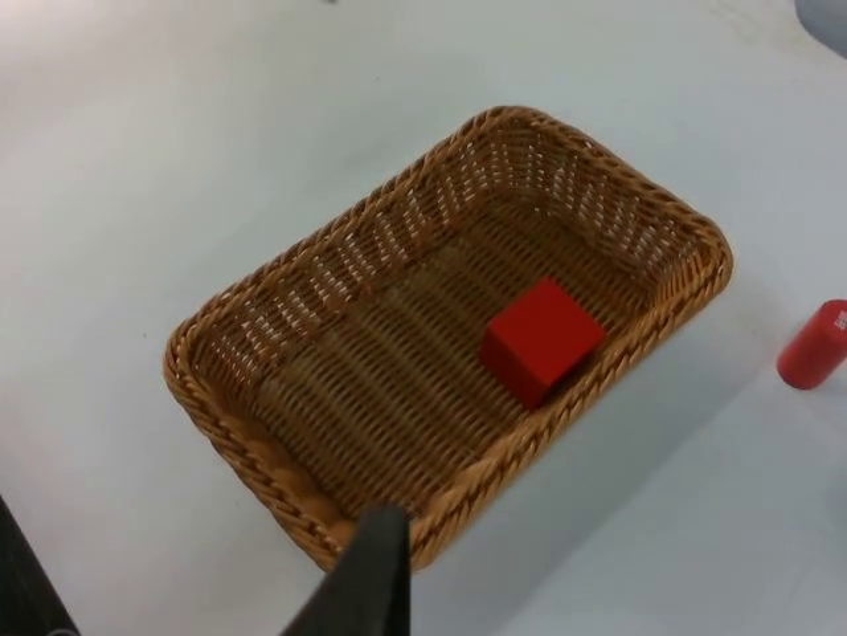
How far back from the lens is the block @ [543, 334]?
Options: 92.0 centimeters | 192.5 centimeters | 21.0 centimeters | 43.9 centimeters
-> 43.9 centimeters
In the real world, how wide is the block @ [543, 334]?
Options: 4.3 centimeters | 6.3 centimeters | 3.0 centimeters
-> 6.3 centimeters
